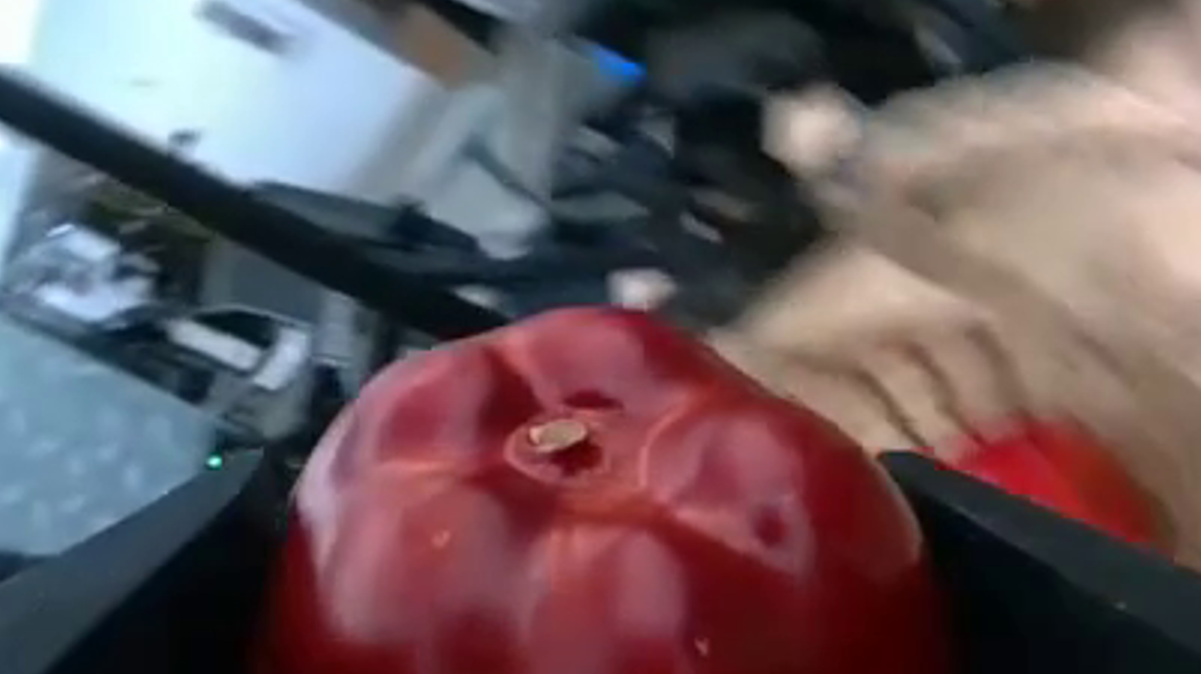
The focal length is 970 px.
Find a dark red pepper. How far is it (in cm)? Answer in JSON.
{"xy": [606, 648], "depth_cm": 7.0}
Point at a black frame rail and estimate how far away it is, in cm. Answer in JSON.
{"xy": [295, 241], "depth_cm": 74.0}
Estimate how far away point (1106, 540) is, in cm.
8.1
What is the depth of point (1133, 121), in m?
0.498
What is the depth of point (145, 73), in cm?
488.7
